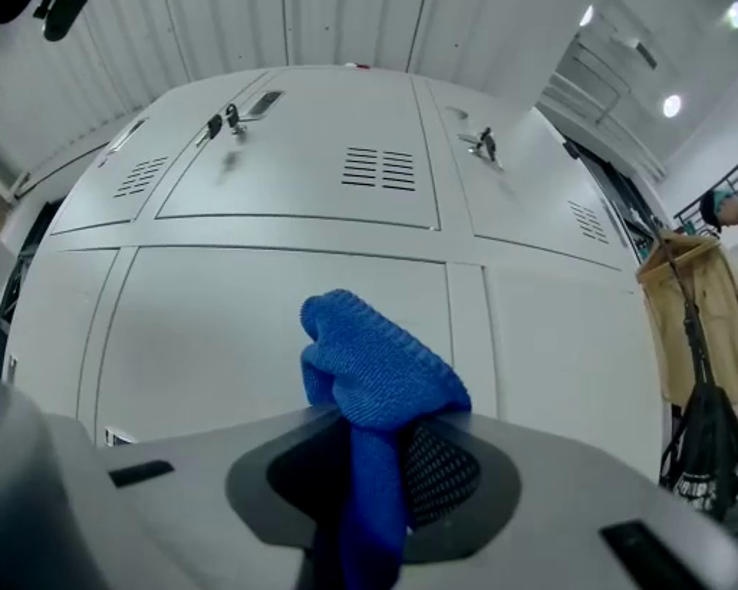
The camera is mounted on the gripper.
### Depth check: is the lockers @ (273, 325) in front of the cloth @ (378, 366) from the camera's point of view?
No.

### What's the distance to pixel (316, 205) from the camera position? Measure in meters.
Roughly 0.166 m.

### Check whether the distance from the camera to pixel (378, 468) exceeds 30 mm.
Yes.

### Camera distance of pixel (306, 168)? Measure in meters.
Roughly 0.184 m.

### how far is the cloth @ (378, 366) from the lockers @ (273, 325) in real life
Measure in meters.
Roughly 0.078 m.

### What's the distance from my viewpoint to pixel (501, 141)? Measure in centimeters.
Roughly 25.4 cm.

